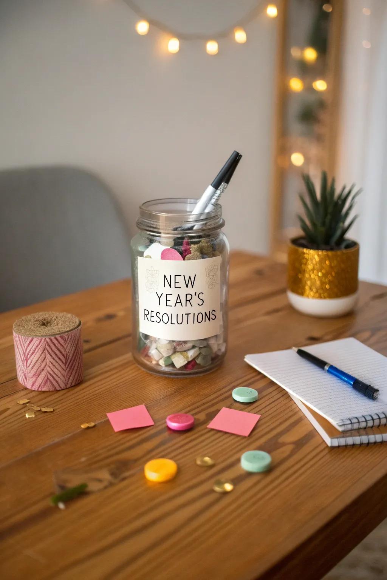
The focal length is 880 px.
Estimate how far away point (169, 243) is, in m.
0.838
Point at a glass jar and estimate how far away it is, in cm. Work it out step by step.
Pixel: (180, 289)
Endpoints: (178, 200), (180, 376)
Size in pixels = sqrt((180 - 178)**2 + (376 - 200)**2) = 176 px
Physical size ~ 17.0 cm
Depth = focal length * physical size / size in pixels = 880 * 17.0 / 176 = 85.0 cm
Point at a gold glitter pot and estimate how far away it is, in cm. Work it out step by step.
Pixel: (322, 279)
Endpoints: (288, 267), (356, 292)
Size in pixels = sqrt((356 - 288)**2 + (292 - 267)**2) = 72 px
Physical size ~ 8.6 cm
Depth = focal length * physical size / size in pixels = 880 * 8.6 / 72 = 105.1 cm
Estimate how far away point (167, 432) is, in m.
0.771
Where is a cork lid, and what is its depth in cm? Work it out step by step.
Pixel: (46, 324)
Endpoints: (13, 327), (80, 321)
Size in pixels = sqrt((80 - 13)**2 + (327 - 321)**2) = 67 px
Physical size ~ 6.5 cm
Depth = focal length * physical size / size in pixels = 880 * 6.5 / 67 = 85.4 cm
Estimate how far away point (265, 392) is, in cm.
84.0
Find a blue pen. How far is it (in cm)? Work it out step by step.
Pixel: (339, 374)
Endpoints: (291, 347), (378, 396)
Size in pixels = sqrt((378 - 291)**2 + (396 - 347)**2) = 100 px
Physical size ~ 9.4 cm
Depth = focal length * physical size / size in pixels = 880 * 9.4 / 100 = 82.7 cm
